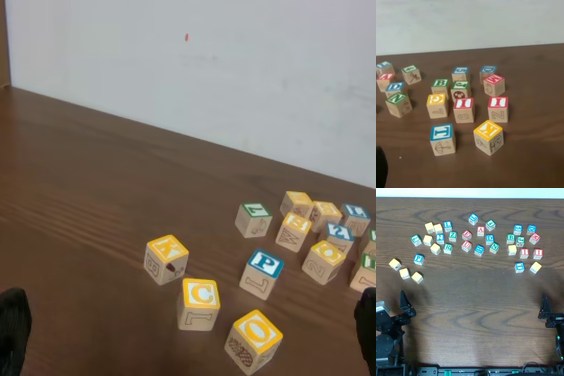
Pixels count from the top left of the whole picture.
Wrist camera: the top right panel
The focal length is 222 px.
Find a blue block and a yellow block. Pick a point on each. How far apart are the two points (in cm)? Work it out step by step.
Blue block: at (442, 138), depth ≈ 29.7 cm
Yellow block: at (488, 137), depth ≈ 29.1 cm
Gap in the image plane ≈ 6.3 cm
Depth gap = 29.7 − 29.1 = 0.6 cm
Distance = √(gap in the image plane² + depth gap²) = √(6.3² + 0.6²) = 6.3 cm
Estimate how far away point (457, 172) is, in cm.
28.6
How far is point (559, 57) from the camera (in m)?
0.545
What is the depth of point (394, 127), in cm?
36.9
